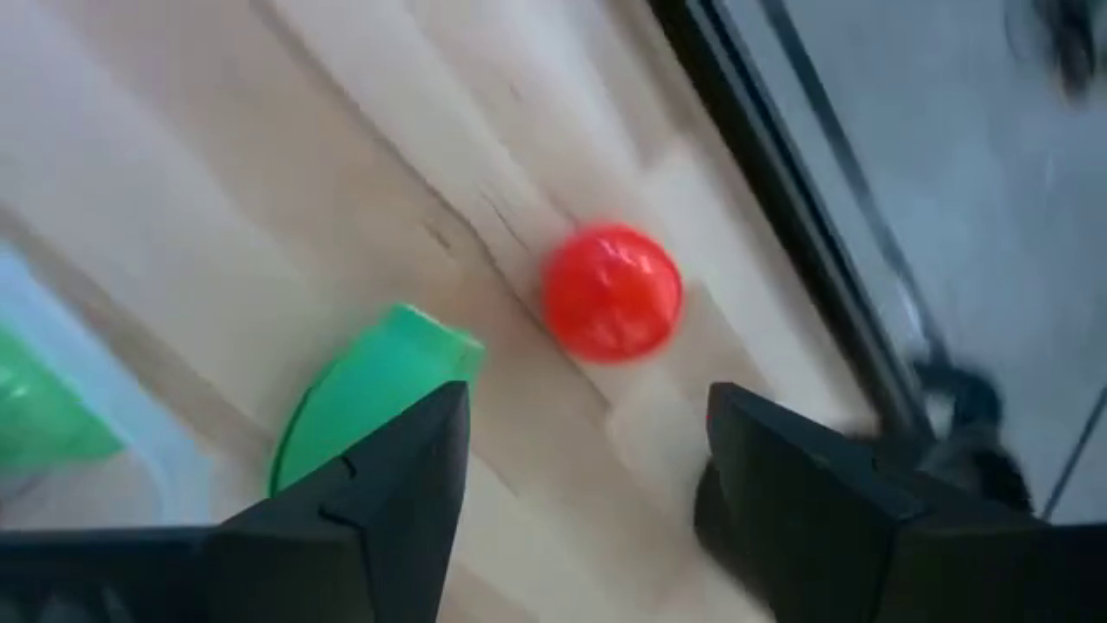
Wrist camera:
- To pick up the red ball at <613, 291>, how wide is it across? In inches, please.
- around 2.1 in
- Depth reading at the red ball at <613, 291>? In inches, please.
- around 8.0 in
